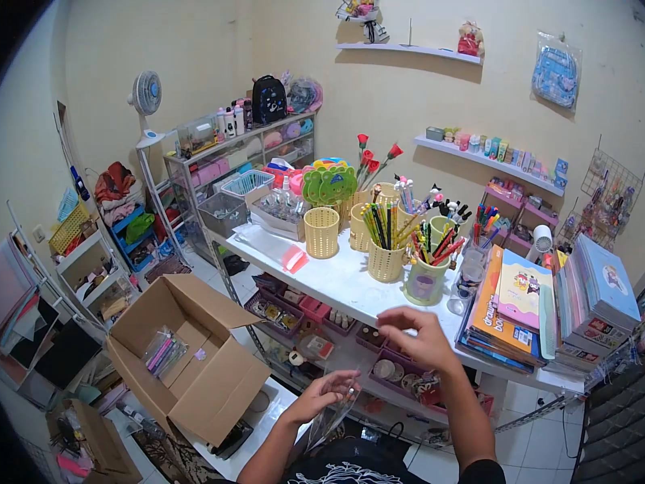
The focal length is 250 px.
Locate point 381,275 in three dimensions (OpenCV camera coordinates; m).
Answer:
(0.136, 0.078, 0.563)

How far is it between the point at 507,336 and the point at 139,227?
2.509m

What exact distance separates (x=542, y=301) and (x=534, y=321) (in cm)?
7.1

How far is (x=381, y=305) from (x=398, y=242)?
151mm

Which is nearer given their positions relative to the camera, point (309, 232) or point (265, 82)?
point (309, 232)

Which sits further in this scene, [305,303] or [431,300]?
[305,303]

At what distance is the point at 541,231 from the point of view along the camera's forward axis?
464 mm

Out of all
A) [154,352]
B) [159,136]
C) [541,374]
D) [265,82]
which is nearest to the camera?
[541,374]

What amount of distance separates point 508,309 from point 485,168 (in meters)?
1.520

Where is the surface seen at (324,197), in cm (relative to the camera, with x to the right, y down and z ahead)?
(0.6, -11.1, 62.3)

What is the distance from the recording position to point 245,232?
2.249 ft

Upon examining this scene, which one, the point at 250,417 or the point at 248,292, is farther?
the point at 248,292

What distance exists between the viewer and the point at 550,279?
423 mm

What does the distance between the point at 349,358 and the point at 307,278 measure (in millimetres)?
449

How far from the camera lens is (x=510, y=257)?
1.644 feet

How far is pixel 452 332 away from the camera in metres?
0.447

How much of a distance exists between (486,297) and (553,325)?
0.182 meters

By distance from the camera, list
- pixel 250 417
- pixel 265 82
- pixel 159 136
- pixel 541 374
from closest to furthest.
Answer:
pixel 541 374, pixel 250 417, pixel 159 136, pixel 265 82

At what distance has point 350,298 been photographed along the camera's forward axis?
53.8cm

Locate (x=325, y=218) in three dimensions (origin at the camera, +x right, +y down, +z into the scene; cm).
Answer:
(0.8, -6.1, 63.4)

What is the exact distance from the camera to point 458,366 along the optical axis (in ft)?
1.011

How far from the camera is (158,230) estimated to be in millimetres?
2240

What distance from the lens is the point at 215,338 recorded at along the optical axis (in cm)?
84.3
